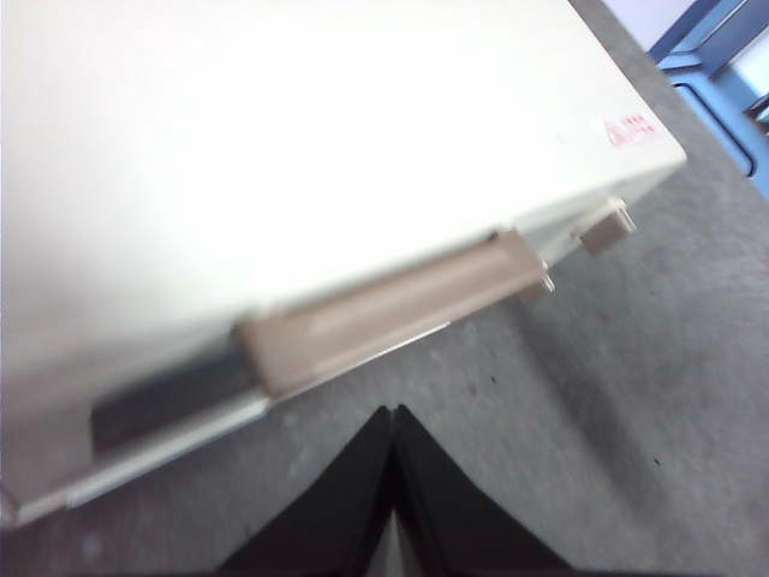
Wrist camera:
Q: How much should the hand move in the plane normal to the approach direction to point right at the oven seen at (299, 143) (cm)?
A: Left 3.5 centimetres; up 5.1 centimetres
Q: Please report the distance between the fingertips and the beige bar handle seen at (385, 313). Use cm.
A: Around 7.4 centimetres
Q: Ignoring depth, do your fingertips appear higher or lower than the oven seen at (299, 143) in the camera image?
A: Lower
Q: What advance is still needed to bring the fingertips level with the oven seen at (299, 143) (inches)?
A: Around 3.8 inches
